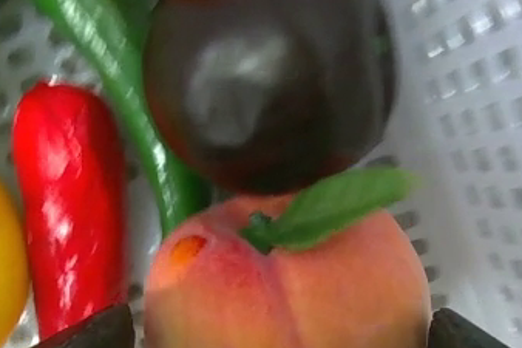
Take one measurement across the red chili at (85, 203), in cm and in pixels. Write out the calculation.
Actual span ≈ 2.9 cm
Opposite edges: (25, 213), (125, 198)
Span in the image = √((125 − 25)² + (213 − 198)²) = 101 px
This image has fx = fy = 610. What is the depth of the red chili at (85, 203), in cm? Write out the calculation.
Depth = focal length × actual span ÷ span in the image = 610 × 2.9 ÷ 101 = 17.5 cm
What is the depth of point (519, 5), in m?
0.113
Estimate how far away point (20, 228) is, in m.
0.182
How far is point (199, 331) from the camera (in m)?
0.126
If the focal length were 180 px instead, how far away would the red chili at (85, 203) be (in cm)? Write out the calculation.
Depth = focal length × actual span ÷ span in the image = 180 × 2.9 ÷ 101 = 5.2 cm
